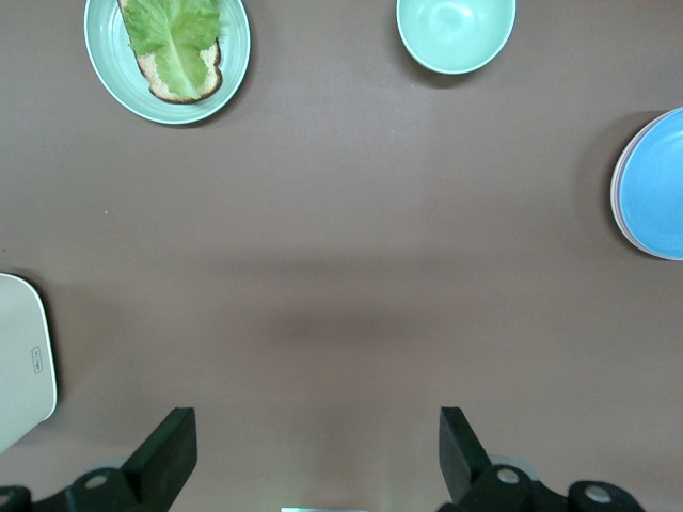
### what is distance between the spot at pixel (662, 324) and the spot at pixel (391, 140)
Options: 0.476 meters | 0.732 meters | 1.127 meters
0.476 meters

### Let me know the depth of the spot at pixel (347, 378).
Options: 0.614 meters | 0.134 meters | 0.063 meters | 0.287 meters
0.614 meters

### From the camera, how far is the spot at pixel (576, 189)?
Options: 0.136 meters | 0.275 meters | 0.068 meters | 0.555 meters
0.555 meters

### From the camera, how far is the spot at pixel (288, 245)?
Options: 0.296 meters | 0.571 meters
0.571 meters

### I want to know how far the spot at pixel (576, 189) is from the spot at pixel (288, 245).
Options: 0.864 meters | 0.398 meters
0.398 meters

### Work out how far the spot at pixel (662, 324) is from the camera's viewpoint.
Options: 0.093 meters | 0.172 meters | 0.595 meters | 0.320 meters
0.595 meters

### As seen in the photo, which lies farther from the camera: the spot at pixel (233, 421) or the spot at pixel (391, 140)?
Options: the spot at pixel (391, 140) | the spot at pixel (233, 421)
the spot at pixel (233, 421)

